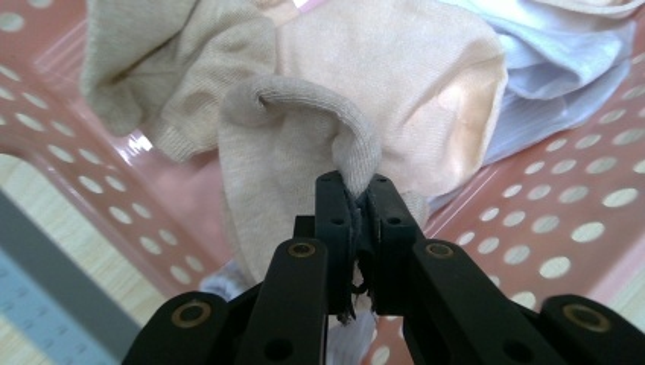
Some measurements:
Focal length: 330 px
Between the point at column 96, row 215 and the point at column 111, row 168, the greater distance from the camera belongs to the point at column 111, row 168.
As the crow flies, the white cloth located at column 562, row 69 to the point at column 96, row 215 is 179 mm.
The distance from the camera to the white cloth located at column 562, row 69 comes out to 130 mm.
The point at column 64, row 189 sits 105 mm from the camera.
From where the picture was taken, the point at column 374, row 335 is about 134 mm away.
